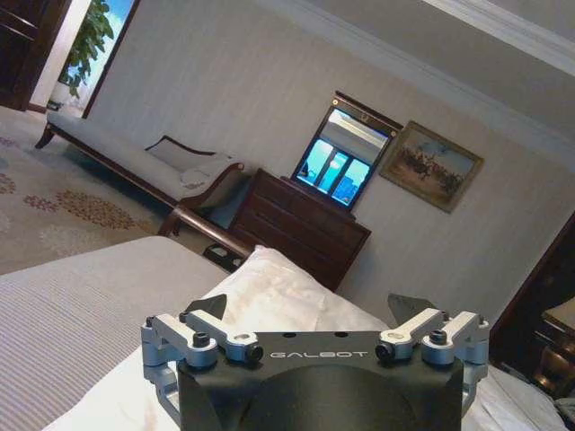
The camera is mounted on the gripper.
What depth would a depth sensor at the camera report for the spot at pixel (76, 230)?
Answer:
2.25 meters or so.
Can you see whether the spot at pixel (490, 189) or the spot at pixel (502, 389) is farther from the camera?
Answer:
the spot at pixel (490, 189)
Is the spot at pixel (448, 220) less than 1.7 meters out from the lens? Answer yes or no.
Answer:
No
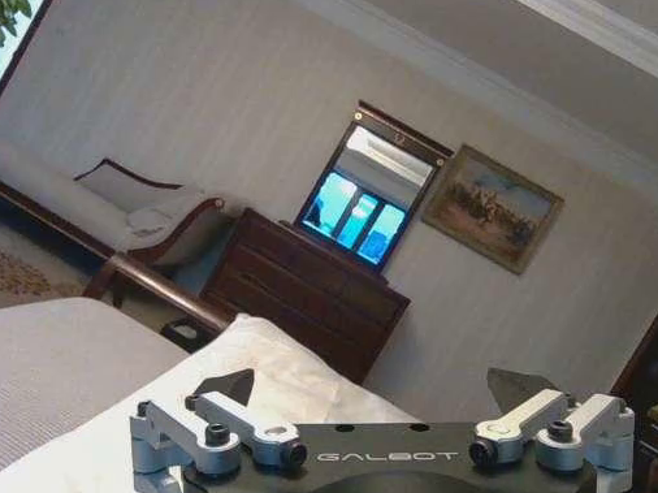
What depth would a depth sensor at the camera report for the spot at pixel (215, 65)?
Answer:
3.68 meters or so.
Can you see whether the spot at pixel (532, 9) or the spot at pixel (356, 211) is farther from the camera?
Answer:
the spot at pixel (356, 211)
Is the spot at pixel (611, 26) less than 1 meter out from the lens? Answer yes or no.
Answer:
No
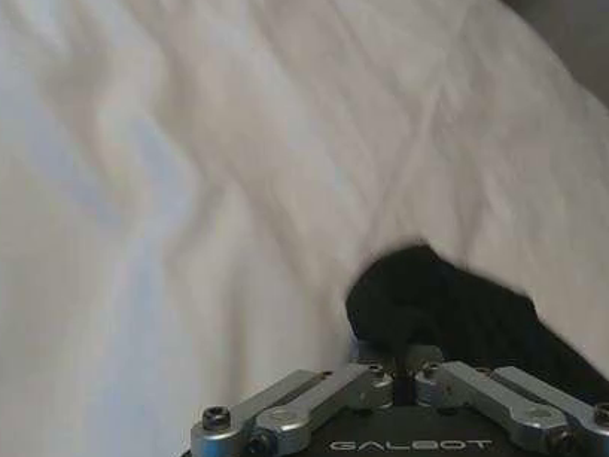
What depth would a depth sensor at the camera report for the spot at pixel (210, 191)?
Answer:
0.33 meters or so.
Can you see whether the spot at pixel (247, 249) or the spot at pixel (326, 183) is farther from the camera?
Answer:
the spot at pixel (326, 183)
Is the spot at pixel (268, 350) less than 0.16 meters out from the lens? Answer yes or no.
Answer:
No
